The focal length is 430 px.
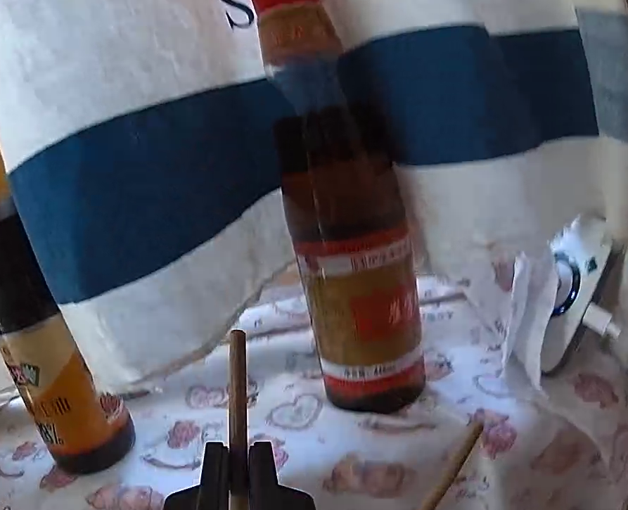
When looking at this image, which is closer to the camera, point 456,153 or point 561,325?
point 456,153

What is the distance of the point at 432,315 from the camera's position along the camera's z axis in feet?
1.01

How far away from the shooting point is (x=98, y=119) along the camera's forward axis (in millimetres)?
147

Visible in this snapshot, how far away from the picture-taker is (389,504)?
199mm

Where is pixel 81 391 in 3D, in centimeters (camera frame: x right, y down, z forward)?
(-12.7, 7.2, 20.4)

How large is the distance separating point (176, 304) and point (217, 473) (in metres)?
0.09

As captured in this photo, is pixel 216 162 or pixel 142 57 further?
pixel 216 162

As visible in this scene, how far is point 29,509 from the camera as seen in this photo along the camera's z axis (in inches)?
6.95

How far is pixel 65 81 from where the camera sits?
0.453 feet

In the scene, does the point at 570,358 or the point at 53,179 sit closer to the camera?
the point at 53,179

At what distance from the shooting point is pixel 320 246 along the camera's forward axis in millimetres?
215

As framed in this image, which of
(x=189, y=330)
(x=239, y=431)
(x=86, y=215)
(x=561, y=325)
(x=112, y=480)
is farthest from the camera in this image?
(x=561, y=325)

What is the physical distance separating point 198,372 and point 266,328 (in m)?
0.06

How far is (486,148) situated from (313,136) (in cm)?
8.4

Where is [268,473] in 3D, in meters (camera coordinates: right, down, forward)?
(-0.010, 0.054, 0.097)

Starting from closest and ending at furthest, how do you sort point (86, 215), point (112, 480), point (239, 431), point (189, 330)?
point (239, 431)
point (86, 215)
point (189, 330)
point (112, 480)

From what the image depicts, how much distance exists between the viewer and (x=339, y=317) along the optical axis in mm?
221

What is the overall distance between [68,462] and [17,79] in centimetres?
21.3

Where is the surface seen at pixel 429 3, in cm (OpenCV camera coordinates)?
(5.6, -11.5, 16.8)

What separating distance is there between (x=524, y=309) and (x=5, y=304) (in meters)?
0.29

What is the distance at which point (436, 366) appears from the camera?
0.27m

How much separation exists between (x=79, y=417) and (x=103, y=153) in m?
0.15

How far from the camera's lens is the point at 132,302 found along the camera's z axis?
6.38 inches
